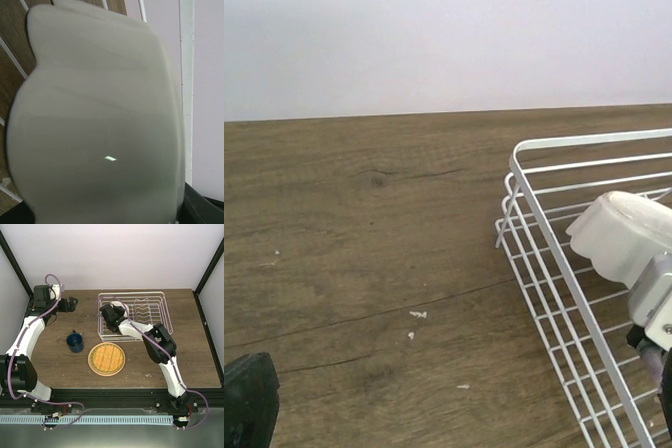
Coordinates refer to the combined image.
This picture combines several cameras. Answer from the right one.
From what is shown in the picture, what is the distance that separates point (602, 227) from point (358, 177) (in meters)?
0.241

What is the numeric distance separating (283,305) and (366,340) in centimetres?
7.3

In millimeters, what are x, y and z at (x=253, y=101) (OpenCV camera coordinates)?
(-191, -121, 414)

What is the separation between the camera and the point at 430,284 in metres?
0.380

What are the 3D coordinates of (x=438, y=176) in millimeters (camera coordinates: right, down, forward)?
(-10, -51, 448)

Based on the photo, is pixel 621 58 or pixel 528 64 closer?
pixel 528 64

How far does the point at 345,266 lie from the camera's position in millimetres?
372

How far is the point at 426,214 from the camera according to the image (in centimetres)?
41.9

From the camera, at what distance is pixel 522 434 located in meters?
0.328

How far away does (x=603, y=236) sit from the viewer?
32.1cm

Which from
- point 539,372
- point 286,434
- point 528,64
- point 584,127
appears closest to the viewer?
point 286,434

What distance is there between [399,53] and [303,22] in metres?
0.093

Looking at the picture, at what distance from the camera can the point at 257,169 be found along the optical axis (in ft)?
1.328

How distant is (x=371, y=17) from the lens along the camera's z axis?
37.1cm

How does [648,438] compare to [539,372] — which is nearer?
[648,438]

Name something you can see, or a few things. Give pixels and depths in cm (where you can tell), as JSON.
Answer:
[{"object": "rack", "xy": [568, 318]}, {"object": "bowl", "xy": [629, 233], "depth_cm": 30.6}]

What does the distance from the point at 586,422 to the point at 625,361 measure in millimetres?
71

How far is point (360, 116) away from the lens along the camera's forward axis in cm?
46.9
